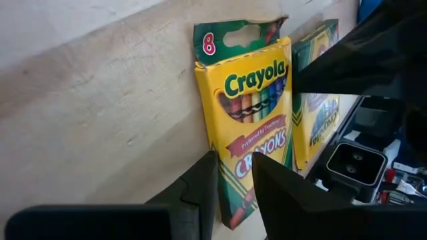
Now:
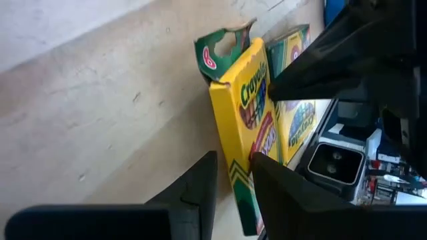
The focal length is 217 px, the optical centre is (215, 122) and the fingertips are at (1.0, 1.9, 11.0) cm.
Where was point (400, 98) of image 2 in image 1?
out of view
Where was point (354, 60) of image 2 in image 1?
[390, 56]
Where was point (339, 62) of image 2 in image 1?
[374, 56]
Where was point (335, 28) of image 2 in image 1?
[372, 22]
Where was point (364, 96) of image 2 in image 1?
[397, 94]
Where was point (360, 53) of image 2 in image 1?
[398, 48]
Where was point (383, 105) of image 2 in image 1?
[415, 106]
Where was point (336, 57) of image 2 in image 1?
[373, 49]
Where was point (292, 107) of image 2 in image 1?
[315, 106]
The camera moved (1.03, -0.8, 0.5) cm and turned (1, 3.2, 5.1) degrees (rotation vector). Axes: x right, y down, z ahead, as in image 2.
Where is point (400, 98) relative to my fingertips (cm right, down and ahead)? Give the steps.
Match in image 1: out of view, so can't triangulate
Estimated depth ~ 12.5 cm
Right of the camera = (x - centre x) * depth / focal length = (400 - 215) * 12.5 / 217 = 10.7 cm
Down from the camera = (y - centre y) * depth / focal length = (98 - 122) * 12.5 / 217 = -1.4 cm
Offset = (right, down, depth) - fingertips = (10.7, -1.4, 12.5) - (1.0, 1.9, 11.0) = (9.7, -3.3, 1.5) cm
Between the fingers? no
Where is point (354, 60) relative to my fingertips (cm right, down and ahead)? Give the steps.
Match in image 1: (390, 56)
Lens distortion: small
Without the rotation = (390, 56) rotated by (-1, -3.2, -5.1) degrees = (364, 49)
Shift in y = 49 - 60 = -11 px
Pixels from centre = 49 - 122 = -73 px
Depth = (focal length * move down - pixels from centre * move ahead) / shift = (217 * (-0.8) - (-73) * 0.5) / (-11) = (-173.6 - (-36.5)) / (-11) = -137.1 / (-11) = 12.5 cm
Right of the camera = (x - centre x) * depth / focal length = (354 - 215) * 12.5 / 217 = 8.0 cm
Down from the camera = (y - centre y) * depth / focal length = (60 - 122) * 12.5 / 217 = -3.6 cm
Offset = (right, down, depth) - fingertips = (8.0, -3.6, 12.5) - (1.0, 1.9, 11.0) = (7.0, -5.5, 1.5) cm
Between the fingers? no
